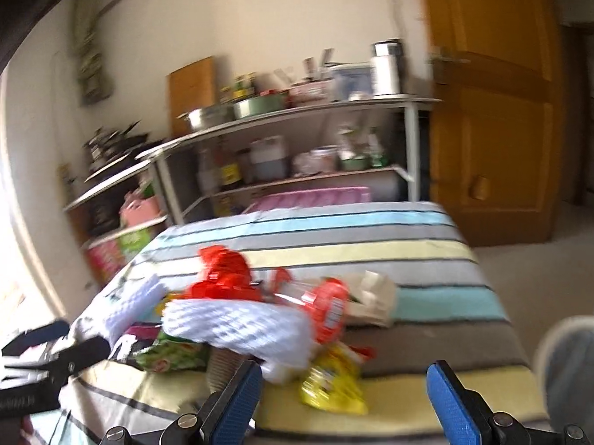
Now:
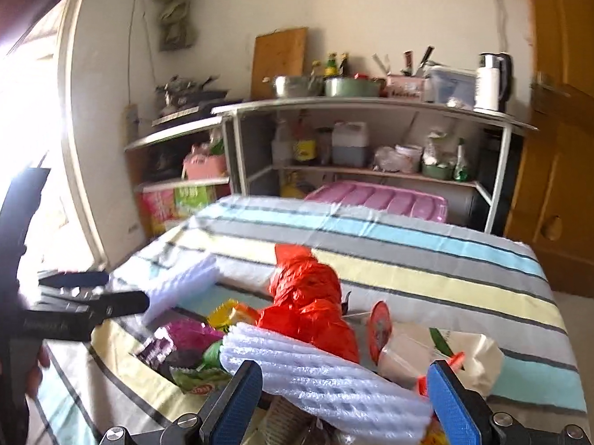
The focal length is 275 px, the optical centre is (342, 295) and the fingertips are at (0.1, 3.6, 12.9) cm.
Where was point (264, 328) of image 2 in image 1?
[189, 298]
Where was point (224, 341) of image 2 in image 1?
[165, 314]
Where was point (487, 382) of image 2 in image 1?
[381, 306]
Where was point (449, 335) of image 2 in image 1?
[342, 279]
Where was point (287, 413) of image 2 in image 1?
[222, 364]
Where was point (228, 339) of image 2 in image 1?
[166, 311]
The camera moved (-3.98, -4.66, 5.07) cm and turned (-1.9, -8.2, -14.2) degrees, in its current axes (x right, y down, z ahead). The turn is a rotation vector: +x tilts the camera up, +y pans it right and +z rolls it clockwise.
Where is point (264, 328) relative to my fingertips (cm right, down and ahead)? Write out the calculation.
Same point in image 1: (189, 298)
Lens distortion: too large to triangulate
Depth by eye: about 15.2 cm
Right of the camera: about -4.5 cm
Down from the camera: about 1.9 cm
Offset = (right, down, depth) - fingertips = (-4.5, 1.9, 15.2) - (0.1, 3.6, 12.9) = (-4.6, -1.7, 2.3) cm
Between the fingers? no
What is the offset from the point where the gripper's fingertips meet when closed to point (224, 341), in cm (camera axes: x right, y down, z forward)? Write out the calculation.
Same point in image 1: (165, 314)
Lens distortion: too large to triangulate
Depth by eye: about 13.6 cm
Right of the camera: about -6.3 cm
Down from the camera: about 2.5 cm
Offset = (right, down, depth) - fingertips = (-6.3, 2.5, 13.6) - (0.1, 3.6, 12.9) = (-6.4, -1.1, 0.7) cm
Between the fingers? no
